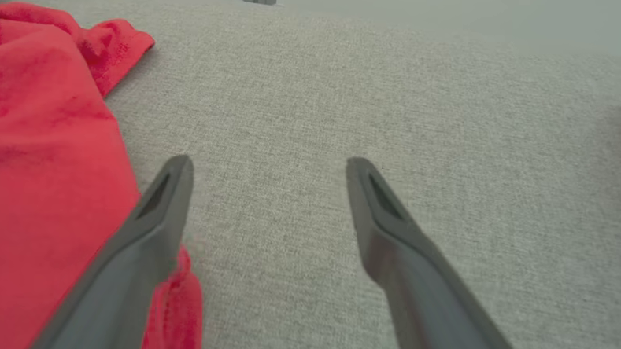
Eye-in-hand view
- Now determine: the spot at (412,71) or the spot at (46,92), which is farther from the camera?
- The farther one is the spot at (412,71).
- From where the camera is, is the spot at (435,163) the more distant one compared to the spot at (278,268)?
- Yes.
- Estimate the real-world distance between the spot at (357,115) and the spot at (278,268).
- Close to 10.5 cm.
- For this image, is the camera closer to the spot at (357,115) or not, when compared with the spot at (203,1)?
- Yes.
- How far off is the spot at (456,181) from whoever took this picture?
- I'd say 19.7 cm.
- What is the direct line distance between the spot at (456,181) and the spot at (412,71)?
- ~10.0 cm
